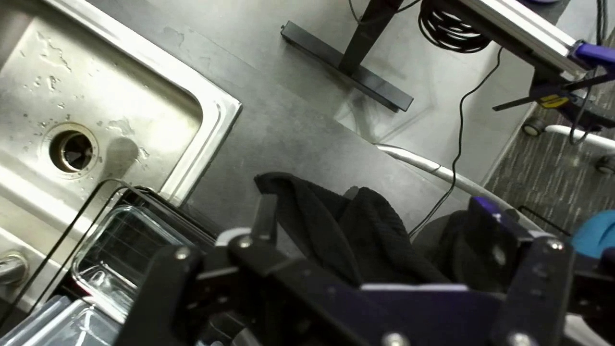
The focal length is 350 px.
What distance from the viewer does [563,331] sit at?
0.256ft

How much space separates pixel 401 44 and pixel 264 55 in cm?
59.2

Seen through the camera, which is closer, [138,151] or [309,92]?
[138,151]

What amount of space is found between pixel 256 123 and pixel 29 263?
1.572 ft

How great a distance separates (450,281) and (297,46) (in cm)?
116.4

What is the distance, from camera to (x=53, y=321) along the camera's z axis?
0.507m

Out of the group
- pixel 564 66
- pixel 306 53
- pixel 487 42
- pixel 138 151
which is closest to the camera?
pixel 564 66

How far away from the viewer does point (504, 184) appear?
155.4 cm

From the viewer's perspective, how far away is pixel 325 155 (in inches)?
23.78

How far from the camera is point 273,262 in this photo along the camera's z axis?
0.099m

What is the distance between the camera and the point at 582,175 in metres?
1.581

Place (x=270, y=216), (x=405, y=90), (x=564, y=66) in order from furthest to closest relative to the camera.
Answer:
(x=405, y=90) > (x=564, y=66) > (x=270, y=216)

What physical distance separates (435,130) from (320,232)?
44.36 inches

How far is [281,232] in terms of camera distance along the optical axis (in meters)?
0.603

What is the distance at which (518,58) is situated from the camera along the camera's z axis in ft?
5.115

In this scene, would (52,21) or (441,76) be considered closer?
(52,21)

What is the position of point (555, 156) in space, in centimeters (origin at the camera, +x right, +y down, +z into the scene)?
(110.4, -7.5, 157.4)

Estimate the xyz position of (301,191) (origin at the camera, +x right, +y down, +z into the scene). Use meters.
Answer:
(-0.010, 0.030, 0.571)

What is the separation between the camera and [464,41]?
69.4 cm

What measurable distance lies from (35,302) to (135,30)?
478 millimetres

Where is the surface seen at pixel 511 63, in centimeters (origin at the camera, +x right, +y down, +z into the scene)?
(90.4, -48.6, 156.1)

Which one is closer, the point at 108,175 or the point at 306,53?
the point at 108,175

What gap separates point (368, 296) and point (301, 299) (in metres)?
0.017
